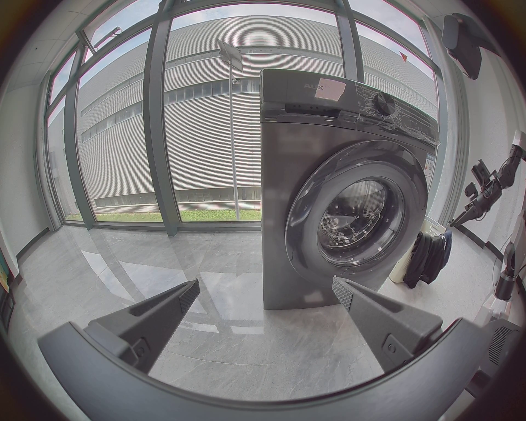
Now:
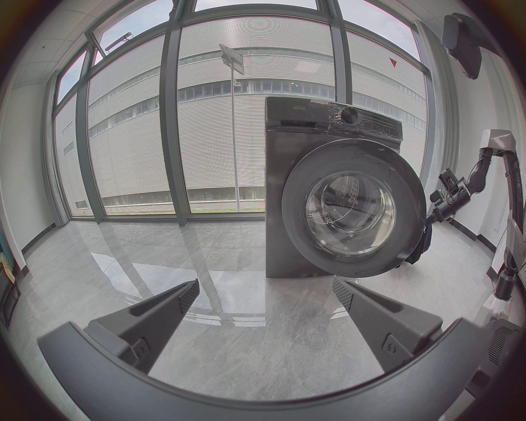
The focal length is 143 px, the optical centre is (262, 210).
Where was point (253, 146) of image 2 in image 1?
[253, 146]
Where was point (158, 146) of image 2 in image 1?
[144, 148]
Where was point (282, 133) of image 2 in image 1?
[287, 125]
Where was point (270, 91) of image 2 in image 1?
hidden
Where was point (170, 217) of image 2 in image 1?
[160, 226]
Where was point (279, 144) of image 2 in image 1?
[282, 143]
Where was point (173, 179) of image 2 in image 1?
[160, 184]
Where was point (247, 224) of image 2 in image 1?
[244, 235]
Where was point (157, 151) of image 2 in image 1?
[144, 153]
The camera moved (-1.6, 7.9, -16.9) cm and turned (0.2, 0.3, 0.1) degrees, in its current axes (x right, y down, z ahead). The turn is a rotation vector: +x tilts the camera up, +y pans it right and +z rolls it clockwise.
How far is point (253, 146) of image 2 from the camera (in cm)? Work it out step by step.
In image 1: (253, 146)
Lens distortion: small
With the camera's turn undone = (253, 146) rotated by (-0.2, -0.3, -0.1) degrees = (252, 147)
Parallax in x = 252 - 253 = -1 px, too small to triangulate
Depth ≈ 114.8 cm
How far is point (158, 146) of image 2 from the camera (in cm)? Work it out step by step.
In image 1: (144, 148)
Lens distortion: too large to triangulate
Depth ≈ 107.5 cm
